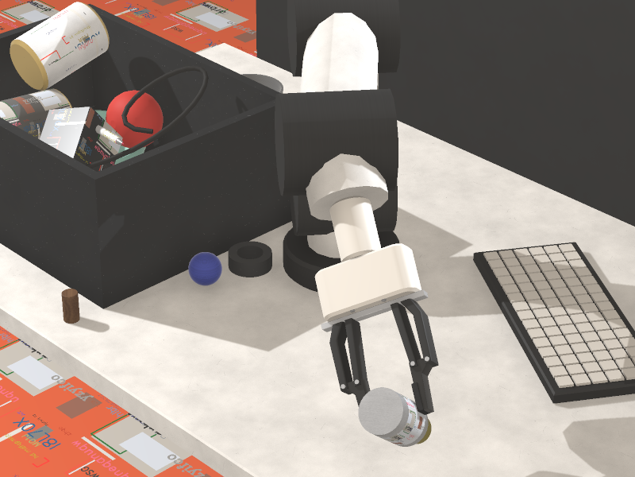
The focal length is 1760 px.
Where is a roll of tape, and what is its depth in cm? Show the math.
Pixel: (250, 259)
Edge pixels: (228, 259), (271, 259)
Apparent size = 271 - 228 = 43 px
Real size ~ 5.1 cm
Depth = focal length * real size / apparent size = 1760 * 5.1 / 43 = 208.7 cm
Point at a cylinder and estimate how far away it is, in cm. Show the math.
Pixel: (71, 306)
Edge pixels: (69, 288), (72, 322)
Apparent size = sqrt((72 - 69)**2 + (322 - 288)**2) = 34 px
Real size ~ 4.0 cm
Depth = focal length * real size / apparent size = 1760 * 4.0 / 34 = 207.1 cm
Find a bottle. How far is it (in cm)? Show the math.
Pixel: (393, 417)
Edge pixels: (384, 439), (405, 397)
Apparent size = sqrt((405 - 384)**2 + (439 - 397)**2) = 47 px
Real size ~ 4.4 cm
Depth = focal length * real size / apparent size = 1760 * 4.4 / 47 = 164.8 cm
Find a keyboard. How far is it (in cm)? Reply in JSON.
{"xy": [563, 319], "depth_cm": 199.6}
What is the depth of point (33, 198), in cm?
206.8
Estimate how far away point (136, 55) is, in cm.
232.2
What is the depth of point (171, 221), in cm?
206.5
